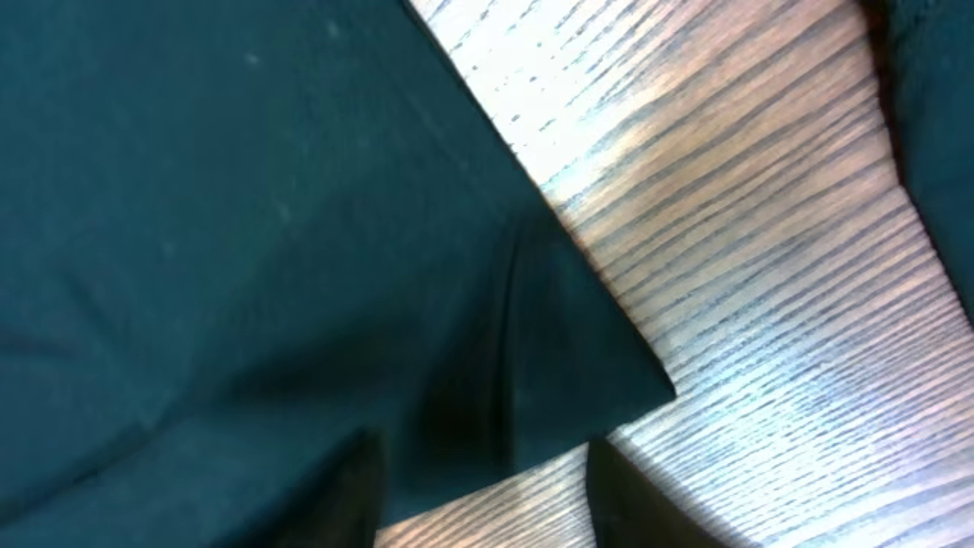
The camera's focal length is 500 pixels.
The distance separating the garment at 299,279 from the fingertips is 0.14 metres.
